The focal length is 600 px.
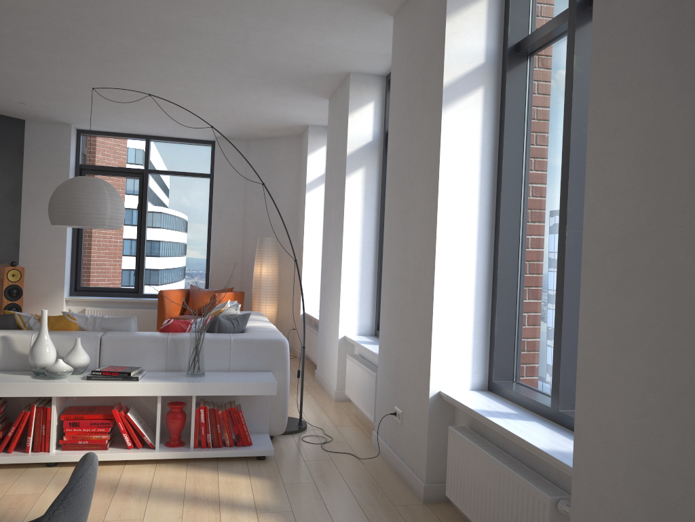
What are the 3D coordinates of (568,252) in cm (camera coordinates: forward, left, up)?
(266, -98, 4)

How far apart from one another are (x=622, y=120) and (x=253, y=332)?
319 cm

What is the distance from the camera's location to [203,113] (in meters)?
7.37

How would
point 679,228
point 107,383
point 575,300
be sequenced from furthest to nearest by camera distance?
point 107,383 > point 575,300 > point 679,228

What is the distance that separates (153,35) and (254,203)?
4.12 metres

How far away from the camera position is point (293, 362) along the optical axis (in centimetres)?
742

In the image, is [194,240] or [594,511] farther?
[194,240]

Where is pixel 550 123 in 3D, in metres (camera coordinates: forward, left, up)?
(3.05, -1.03, 0.70)

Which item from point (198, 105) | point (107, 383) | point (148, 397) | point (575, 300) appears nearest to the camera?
point (575, 300)

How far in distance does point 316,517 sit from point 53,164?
7.06 meters

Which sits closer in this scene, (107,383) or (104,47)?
(107,383)

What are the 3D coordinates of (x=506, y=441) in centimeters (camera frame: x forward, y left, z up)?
(271, -72, -81)

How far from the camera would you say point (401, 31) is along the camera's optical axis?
402 cm

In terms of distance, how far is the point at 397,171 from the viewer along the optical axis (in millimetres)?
3974

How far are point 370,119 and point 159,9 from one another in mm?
2056

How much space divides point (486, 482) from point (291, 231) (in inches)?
240

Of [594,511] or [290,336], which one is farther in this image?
[290,336]

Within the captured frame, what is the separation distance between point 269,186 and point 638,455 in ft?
24.3

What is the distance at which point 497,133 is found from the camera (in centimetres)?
332

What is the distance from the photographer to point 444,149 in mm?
3251

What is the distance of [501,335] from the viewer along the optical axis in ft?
10.7

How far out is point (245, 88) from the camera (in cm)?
619

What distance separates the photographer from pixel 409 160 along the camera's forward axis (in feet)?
12.3
